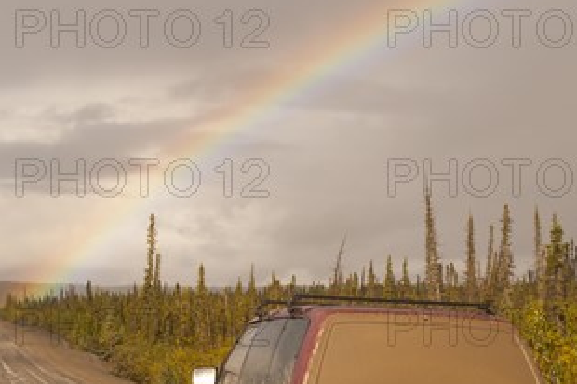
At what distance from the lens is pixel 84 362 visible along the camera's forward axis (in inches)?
2486

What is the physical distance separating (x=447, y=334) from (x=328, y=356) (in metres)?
0.90

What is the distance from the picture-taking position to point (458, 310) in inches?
296

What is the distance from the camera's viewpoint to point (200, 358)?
38.9 m

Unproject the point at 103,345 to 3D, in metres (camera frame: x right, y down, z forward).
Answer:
(-14.80, 12.31, 74.89)

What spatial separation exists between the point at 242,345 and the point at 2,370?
45.0 metres

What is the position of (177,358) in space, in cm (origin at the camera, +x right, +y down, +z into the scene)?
(-465, 702, 3959)

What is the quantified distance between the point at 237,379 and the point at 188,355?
31647 millimetres

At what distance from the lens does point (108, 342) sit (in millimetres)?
73100

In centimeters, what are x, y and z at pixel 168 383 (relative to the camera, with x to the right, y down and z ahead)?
(-472, 752, 3699)

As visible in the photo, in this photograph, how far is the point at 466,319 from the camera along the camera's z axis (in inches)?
276

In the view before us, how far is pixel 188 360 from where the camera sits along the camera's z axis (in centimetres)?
3840

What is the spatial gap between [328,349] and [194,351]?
3589 cm

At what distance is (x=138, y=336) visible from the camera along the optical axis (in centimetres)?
6559

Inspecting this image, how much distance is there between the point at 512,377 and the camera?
6816 mm

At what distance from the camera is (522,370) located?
271 inches

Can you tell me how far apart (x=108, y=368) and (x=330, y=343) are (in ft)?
178

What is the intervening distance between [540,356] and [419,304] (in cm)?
639
